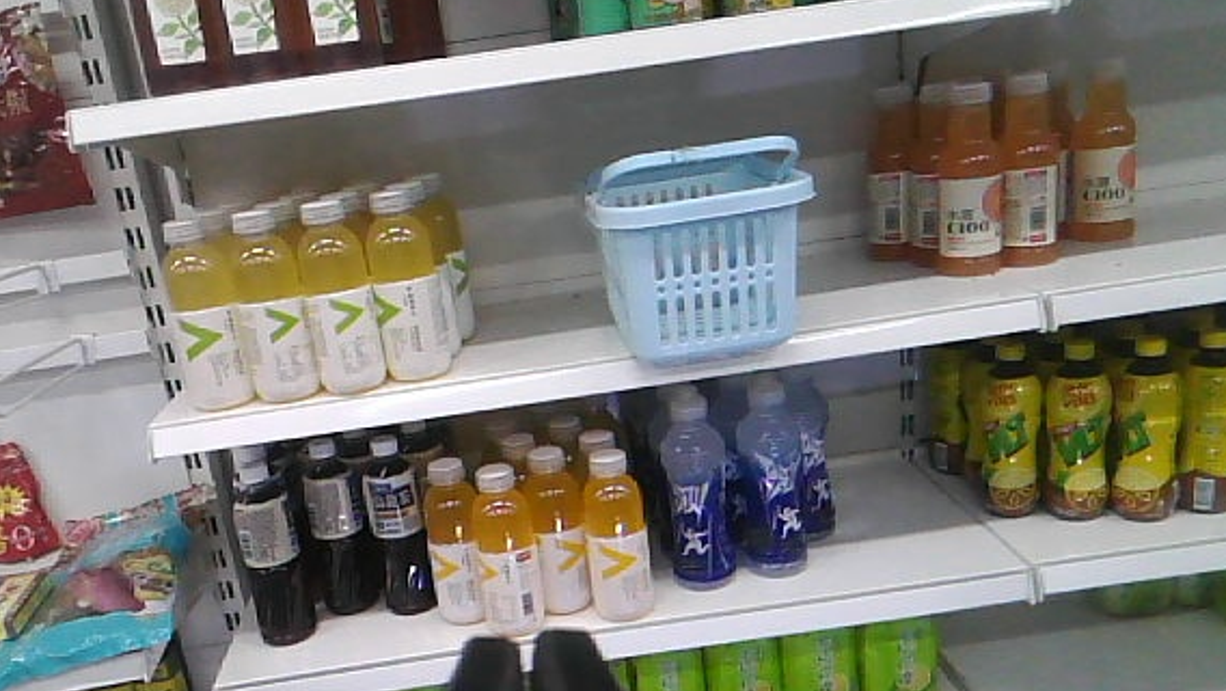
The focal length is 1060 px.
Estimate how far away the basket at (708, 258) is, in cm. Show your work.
Physical span ≈ 19.1 cm
Endpoints: (692, 147), (722, 354)
Apparent span = √((722 − 692)² + (354 − 147)²) = 209 px
Distance = focal length × physical span / apparent span = 1060 × 19.1 / 209 = 96.9 cm
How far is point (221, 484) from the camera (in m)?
1.440
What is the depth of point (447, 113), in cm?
130.0
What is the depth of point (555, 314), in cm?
126.8
